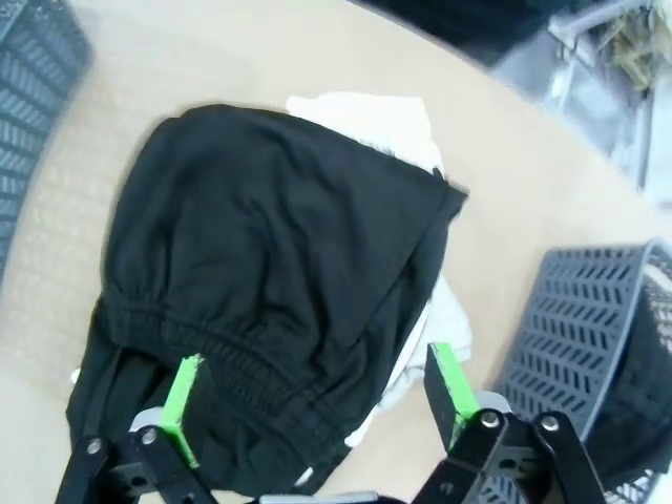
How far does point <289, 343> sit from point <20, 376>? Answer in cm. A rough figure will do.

25 centimeters

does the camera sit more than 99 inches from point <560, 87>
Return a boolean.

false

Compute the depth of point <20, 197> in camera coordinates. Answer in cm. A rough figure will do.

22 centimeters

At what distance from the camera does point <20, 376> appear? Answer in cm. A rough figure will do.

24 centimeters

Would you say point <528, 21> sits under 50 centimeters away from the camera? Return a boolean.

true

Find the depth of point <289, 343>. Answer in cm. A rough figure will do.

21 centimeters

